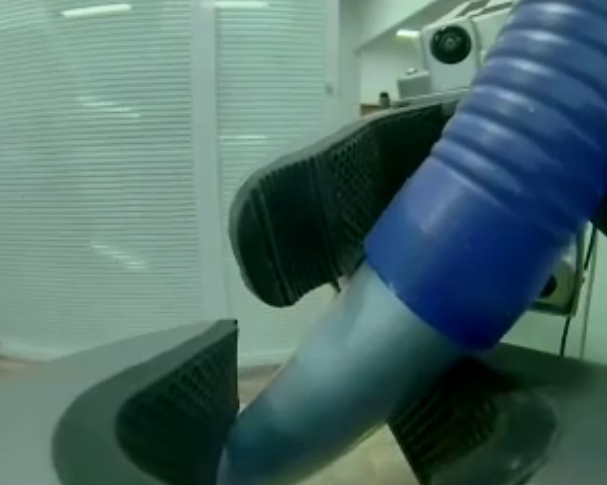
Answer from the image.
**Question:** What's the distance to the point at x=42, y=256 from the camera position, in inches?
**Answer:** Its depth is about 43.4in.

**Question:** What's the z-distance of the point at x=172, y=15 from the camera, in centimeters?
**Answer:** I'd estimate 84.7cm.

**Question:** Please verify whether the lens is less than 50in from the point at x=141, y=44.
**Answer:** yes

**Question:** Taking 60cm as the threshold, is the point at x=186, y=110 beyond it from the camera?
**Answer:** yes

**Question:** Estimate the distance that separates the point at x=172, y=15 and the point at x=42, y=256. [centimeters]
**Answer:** roughly 111.1cm

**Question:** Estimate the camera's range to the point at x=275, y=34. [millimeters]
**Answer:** About 937mm from the camera.

